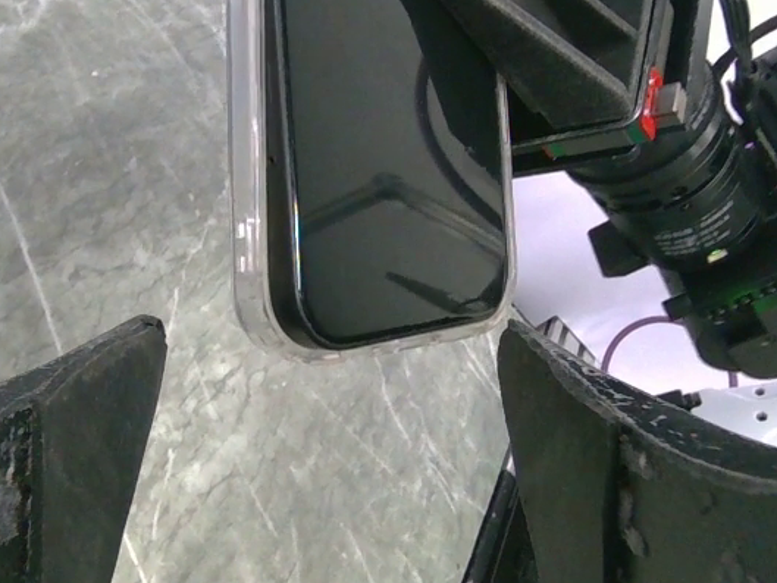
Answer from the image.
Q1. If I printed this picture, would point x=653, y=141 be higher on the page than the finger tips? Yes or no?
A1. yes

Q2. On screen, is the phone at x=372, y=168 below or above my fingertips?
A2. above

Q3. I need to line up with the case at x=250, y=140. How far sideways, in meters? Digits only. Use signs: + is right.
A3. -0.012

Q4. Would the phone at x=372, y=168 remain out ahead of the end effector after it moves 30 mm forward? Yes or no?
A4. no

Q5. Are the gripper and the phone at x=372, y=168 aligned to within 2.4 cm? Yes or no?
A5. no

